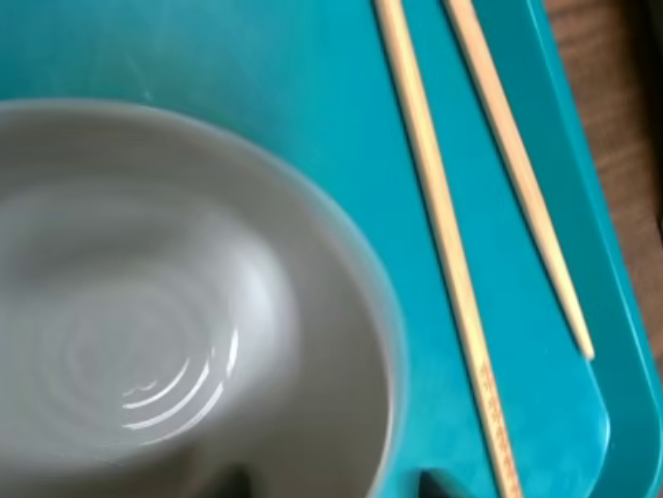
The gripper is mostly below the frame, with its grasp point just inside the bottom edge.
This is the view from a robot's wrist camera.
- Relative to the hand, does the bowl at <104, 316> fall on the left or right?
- Left.
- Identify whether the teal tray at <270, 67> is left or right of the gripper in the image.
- Left.
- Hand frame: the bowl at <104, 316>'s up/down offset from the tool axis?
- 0.9 cm up.
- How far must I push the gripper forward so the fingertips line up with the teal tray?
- 8.7 cm.
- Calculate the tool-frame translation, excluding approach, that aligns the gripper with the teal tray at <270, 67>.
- 1.7 cm left; 6.5 cm up.
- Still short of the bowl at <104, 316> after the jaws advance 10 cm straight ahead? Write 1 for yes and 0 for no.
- 0
